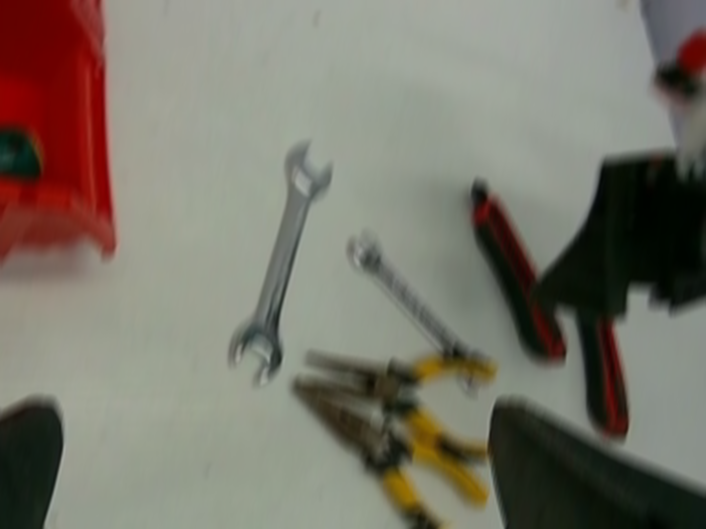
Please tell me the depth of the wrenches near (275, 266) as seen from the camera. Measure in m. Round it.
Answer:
0.45 m
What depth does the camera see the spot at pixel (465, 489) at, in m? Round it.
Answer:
0.48 m
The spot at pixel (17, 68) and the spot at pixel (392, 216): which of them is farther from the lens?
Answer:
the spot at pixel (392, 216)
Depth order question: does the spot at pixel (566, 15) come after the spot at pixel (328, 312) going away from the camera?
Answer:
yes
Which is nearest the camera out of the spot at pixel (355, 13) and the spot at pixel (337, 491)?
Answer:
the spot at pixel (337, 491)
